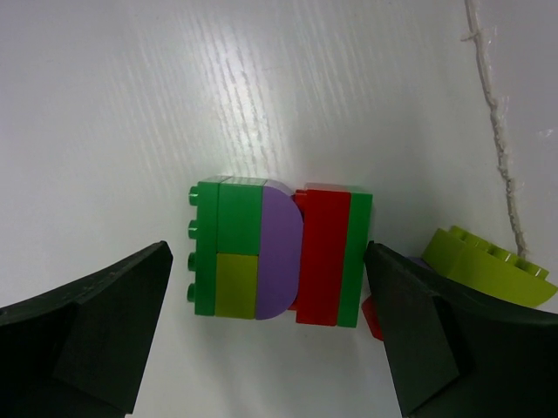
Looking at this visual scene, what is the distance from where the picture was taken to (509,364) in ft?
0.189

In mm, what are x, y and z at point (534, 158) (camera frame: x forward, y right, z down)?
(167, 125, -25)

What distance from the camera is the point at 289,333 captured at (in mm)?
193

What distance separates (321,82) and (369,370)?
16.1cm

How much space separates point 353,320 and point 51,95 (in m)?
0.192

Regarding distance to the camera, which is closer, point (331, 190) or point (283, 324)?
point (331, 190)

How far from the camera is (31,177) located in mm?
186

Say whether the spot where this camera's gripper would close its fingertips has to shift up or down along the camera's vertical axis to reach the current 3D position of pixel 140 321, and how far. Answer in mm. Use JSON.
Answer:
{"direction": "down", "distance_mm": 21}

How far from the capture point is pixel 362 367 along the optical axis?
0.639 feet

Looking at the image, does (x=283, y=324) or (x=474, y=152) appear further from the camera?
(x=283, y=324)

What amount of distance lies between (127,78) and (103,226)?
81 millimetres

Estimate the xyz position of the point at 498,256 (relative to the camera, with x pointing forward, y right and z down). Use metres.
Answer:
(0.156, 0.100, 0.022)

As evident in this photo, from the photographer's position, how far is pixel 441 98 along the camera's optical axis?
6.63 inches

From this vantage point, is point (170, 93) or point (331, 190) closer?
point (331, 190)

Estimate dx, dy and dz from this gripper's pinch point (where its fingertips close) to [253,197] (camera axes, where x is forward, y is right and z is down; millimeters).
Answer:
(2, -6, -24)

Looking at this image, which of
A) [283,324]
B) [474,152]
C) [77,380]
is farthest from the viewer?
[283,324]

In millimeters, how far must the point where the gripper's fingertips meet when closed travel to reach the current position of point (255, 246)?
8

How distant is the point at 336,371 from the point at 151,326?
0.115 m

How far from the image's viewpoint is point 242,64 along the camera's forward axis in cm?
17.1

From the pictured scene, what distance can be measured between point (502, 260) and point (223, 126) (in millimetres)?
147

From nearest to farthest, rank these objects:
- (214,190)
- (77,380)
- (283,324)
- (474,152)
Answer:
1. (77,380)
2. (214,190)
3. (474,152)
4. (283,324)

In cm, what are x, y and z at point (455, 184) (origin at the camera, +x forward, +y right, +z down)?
(17.5, 8.9, -1.3)

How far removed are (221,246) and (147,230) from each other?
5.7cm

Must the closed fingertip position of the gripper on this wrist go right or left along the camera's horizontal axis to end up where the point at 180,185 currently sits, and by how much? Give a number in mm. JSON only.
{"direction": "left", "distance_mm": 47}

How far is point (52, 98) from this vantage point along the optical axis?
0.178 meters

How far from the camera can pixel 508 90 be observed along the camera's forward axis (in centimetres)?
16.3

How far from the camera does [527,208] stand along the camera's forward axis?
17.1cm
